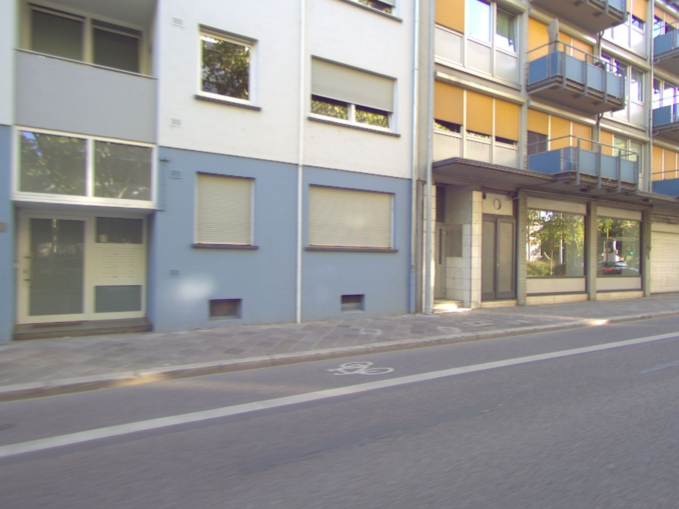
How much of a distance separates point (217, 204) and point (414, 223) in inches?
202

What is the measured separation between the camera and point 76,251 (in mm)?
8140

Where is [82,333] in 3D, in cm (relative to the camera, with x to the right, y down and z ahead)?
(-450, 134, 733)

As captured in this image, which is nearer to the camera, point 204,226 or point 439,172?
point 204,226

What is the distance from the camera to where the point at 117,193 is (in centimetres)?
758

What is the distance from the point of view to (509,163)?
13692 mm

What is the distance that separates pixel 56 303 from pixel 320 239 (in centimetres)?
545

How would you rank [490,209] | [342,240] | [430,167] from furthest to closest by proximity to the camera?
1. [490,209]
2. [430,167]
3. [342,240]

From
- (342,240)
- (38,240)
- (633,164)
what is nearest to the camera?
(38,240)

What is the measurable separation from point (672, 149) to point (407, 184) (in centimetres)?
1581

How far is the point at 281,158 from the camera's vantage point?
9180 mm

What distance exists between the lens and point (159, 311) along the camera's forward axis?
7861 millimetres

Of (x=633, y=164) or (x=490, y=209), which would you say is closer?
(x=490, y=209)

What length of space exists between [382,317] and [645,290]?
14.1 m

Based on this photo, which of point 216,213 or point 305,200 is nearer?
point 216,213

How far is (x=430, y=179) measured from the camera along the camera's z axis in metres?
11.6

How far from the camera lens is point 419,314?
422 inches

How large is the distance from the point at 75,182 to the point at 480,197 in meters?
10.4

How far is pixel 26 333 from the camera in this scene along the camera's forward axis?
6891 mm

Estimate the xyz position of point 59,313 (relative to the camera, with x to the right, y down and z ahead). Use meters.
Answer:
(-5.35, 1.09, 7.96)

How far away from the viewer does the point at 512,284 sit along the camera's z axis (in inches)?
538

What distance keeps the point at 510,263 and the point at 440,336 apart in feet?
20.2

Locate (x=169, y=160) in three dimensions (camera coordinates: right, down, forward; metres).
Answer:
(-3.19, -1.70, 7.94)
